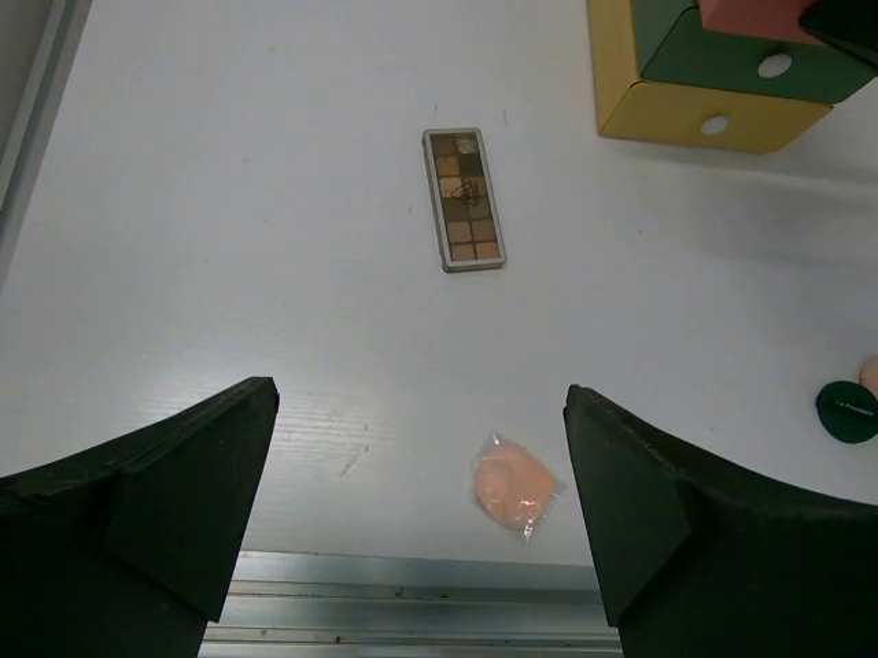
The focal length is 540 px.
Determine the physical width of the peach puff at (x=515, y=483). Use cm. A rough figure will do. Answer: 6 cm
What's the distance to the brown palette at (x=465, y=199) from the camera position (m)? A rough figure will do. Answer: 0.45 m
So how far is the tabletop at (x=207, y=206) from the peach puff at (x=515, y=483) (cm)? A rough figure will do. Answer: 32 cm
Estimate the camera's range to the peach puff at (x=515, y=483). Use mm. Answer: 392 mm
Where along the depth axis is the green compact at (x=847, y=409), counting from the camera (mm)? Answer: 450 mm
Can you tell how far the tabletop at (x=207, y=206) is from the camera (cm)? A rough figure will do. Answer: 43 cm
